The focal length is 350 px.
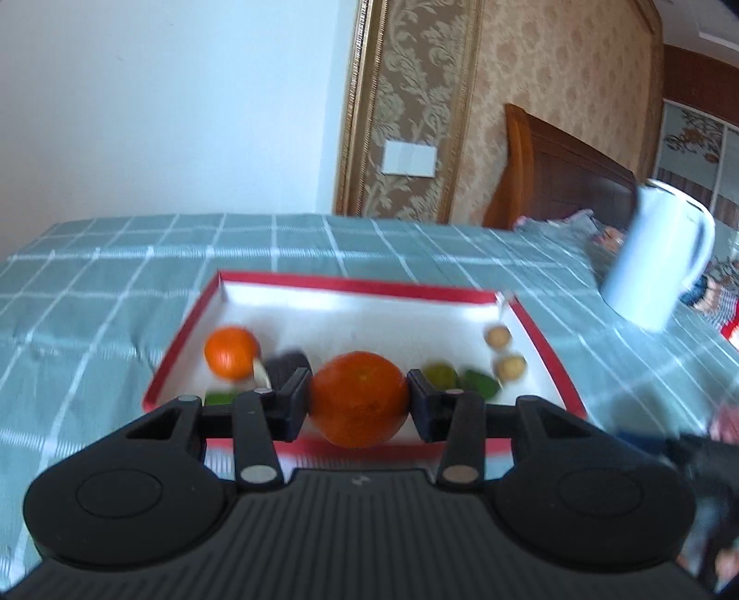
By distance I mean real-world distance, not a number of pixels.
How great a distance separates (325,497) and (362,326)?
0.900 feet

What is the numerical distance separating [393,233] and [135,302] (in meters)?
0.417

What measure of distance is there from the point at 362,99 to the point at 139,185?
554 mm

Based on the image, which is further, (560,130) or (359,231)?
(560,130)

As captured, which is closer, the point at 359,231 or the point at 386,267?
the point at 386,267

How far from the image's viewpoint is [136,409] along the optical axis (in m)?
0.198

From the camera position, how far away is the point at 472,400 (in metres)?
0.096

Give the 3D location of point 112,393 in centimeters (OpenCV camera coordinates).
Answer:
(-18.8, 7.6, 20.3)

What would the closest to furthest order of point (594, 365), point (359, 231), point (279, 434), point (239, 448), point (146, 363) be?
1. point (239, 448)
2. point (279, 434)
3. point (146, 363)
4. point (594, 365)
5. point (359, 231)

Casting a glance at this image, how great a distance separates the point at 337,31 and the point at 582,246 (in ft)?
2.690

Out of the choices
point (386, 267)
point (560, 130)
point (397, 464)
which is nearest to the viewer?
point (397, 464)

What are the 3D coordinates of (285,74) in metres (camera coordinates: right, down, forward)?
(-0.178, -0.514, 0.682)

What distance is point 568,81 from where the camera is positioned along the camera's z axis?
109.7cm

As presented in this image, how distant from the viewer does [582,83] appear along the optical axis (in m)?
1.152

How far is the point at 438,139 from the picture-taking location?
2.879 ft

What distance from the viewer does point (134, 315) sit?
0.289 metres

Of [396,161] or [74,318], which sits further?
[396,161]

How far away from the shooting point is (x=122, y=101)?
530 millimetres

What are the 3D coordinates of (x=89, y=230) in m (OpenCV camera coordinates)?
(-0.462, -0.106, 0.447)

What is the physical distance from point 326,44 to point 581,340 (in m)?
0.824

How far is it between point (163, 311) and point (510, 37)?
1.282 m

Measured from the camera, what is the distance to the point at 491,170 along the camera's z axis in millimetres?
1100

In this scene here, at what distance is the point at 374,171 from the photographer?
2.715ft
